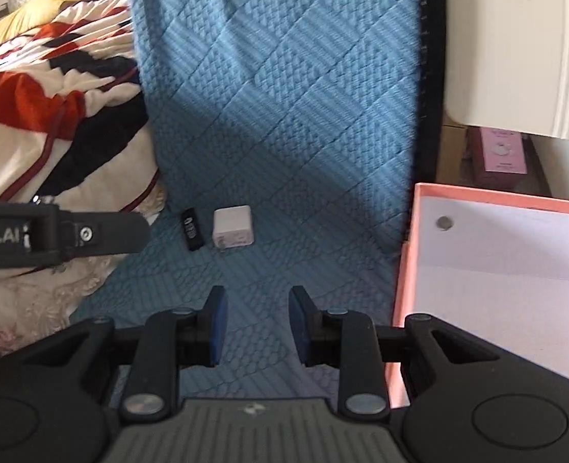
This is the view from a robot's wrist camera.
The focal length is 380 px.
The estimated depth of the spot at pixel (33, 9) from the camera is 113 cm.
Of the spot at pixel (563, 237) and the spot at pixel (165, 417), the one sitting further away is the spot at pixel (563, 237).
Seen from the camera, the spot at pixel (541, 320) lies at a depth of 34 cm.
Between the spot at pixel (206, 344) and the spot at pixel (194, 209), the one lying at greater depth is the spot at pixel (194, 209).
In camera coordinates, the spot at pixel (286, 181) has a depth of 46 cm.
